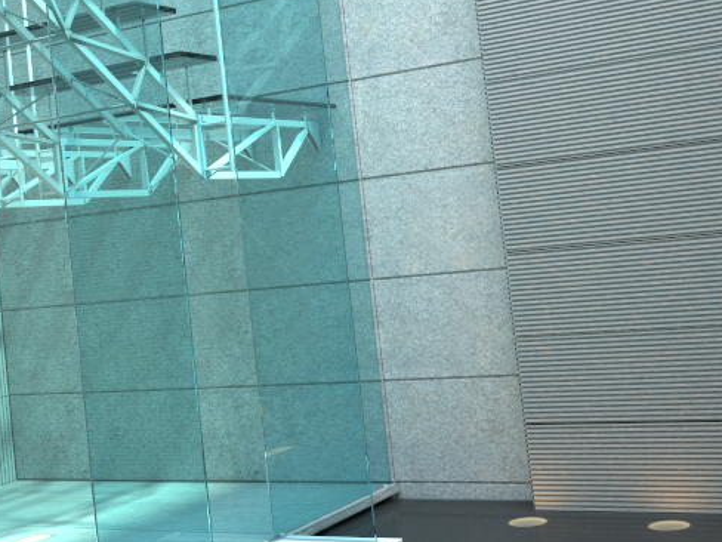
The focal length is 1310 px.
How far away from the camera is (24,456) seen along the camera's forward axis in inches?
134

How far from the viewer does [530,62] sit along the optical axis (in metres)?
4.79

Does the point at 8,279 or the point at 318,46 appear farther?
the point at 318,46

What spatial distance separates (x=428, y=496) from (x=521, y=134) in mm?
1486

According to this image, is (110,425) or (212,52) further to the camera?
(212,52)

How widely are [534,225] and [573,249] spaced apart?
6.3 inches

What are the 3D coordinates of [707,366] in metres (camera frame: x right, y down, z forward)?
(1.15, 0.31, 4.59)

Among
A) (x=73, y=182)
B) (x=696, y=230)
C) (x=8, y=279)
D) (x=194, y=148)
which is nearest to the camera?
(x=8, y=279)

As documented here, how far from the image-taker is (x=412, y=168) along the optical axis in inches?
205

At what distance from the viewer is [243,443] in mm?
4364

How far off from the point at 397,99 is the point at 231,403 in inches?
60.7

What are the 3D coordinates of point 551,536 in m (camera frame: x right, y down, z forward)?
(0.61, 0.86, 4.49)

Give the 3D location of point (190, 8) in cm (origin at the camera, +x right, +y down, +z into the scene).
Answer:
(-56, -87, 428)

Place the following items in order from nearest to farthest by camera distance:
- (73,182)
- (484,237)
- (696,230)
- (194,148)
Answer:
(73,182) < (194,148) < (696,230) < (484,237)

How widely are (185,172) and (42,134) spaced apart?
71 cm

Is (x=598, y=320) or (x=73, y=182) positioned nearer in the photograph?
(x=73, y=182)

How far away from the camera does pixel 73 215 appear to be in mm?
3610

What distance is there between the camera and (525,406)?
192 inches

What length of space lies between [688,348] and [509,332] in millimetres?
711

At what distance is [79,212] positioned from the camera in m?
3.60

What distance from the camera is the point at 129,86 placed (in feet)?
11.5

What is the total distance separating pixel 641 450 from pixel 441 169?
128 centimetres

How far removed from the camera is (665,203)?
4623 mm
